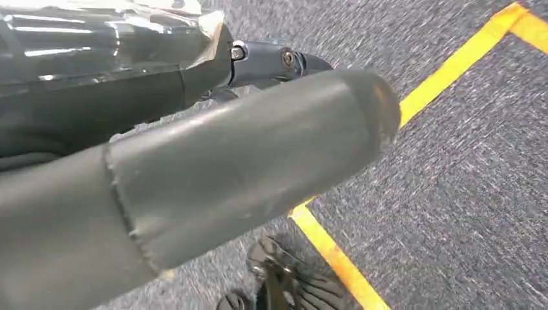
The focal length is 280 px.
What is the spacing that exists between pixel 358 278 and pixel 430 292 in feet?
0.14

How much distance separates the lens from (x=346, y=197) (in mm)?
183

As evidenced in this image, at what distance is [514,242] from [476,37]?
119mm

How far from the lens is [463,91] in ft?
0.53

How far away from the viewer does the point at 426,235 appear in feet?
0.54

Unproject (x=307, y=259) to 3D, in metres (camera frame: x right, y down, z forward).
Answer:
(0.019, 0.070, 0.189)

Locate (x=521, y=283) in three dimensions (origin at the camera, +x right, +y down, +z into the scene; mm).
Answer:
(131, 69, 149)

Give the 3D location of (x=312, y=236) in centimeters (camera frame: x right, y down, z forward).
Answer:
(2.3, 5.5, 18.9)

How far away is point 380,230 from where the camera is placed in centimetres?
17.4

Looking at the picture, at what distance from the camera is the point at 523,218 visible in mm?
150

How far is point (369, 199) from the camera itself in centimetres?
17.8

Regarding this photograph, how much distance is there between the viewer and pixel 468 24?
6.43 inches

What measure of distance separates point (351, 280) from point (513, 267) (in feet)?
0.29

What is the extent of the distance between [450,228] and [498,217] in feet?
0.08

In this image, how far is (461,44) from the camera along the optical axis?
0.16 metres

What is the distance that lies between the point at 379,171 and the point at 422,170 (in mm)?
25

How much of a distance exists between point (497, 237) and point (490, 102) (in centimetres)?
7.7

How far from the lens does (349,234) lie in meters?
0.18
